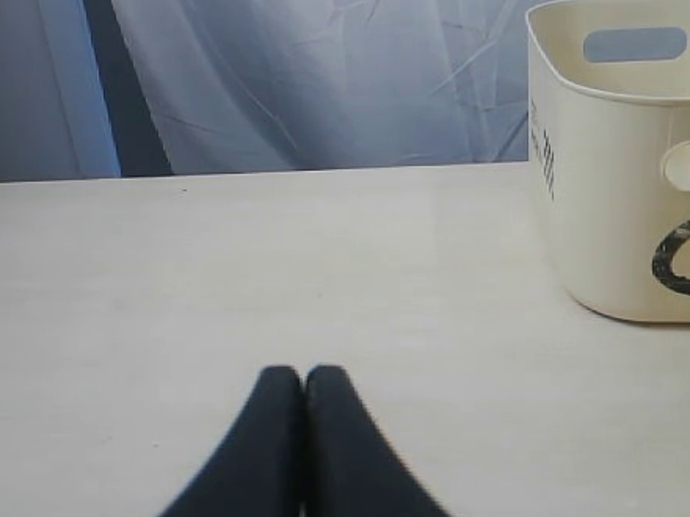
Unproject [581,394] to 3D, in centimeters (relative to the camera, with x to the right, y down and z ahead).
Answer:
(12.4, 7.1, 42.3)

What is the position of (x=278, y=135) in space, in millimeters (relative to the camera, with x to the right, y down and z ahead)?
(-77, -143, 887)

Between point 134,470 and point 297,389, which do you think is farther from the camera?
point 134,470

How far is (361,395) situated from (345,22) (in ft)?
1.59

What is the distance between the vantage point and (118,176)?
106.4cm

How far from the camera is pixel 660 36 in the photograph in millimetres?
622

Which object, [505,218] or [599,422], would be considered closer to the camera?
[599,422]

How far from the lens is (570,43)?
595 millimetres

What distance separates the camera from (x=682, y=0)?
583mm

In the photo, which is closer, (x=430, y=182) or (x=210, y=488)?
(x=210, y=488)

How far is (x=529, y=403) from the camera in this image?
419mm

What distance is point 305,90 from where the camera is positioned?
847mm

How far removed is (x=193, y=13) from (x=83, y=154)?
0.32 m

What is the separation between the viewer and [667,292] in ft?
1.47

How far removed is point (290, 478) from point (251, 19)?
2.600ft

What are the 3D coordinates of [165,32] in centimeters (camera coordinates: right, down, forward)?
(-20.9, -26.5, 87.9)

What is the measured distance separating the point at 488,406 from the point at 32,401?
25.5 cm

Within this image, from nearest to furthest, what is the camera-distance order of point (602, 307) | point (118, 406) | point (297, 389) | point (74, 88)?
1. point (297, 389)
2. point (118, 406)
3. point (602, 307)
4. point (74, 88)

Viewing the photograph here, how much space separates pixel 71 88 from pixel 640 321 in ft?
2.68

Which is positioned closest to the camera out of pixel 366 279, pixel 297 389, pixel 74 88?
pixel 297 389

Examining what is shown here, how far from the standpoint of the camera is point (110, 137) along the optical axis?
1.04m

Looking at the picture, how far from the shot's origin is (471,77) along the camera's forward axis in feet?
2.63

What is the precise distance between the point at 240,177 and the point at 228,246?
0.426 feet
